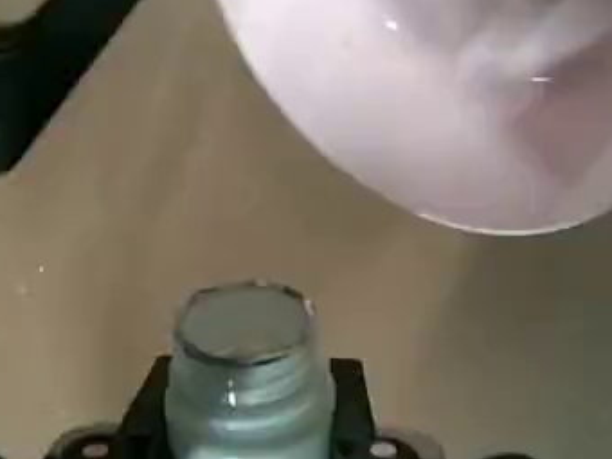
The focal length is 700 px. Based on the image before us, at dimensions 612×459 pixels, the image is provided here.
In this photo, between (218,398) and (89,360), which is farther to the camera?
(89,360)

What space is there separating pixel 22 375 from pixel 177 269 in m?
0.169

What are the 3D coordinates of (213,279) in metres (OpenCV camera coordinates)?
(-0.052, 0.027, 0.396)

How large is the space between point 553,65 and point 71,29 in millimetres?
143

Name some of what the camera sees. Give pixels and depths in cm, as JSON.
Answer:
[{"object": "vitamin box", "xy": [242, 436], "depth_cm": 12.2}]

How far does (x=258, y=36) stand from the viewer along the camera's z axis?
0.643 ft

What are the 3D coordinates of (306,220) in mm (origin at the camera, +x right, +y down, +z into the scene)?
(0, -5, 359)

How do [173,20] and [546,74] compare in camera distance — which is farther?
[173,20]

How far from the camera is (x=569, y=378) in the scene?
315 millimetres

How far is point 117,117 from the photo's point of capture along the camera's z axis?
40.4 cm

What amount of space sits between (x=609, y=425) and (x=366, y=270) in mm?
126

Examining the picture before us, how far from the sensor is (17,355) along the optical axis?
49.1cm

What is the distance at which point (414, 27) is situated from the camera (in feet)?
0.713

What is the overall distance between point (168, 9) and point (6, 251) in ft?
0.696

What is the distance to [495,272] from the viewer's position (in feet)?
1.049

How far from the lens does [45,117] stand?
13.7 cm

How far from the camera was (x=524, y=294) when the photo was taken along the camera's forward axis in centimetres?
31.6

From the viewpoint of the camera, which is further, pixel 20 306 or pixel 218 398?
pixel 20 306
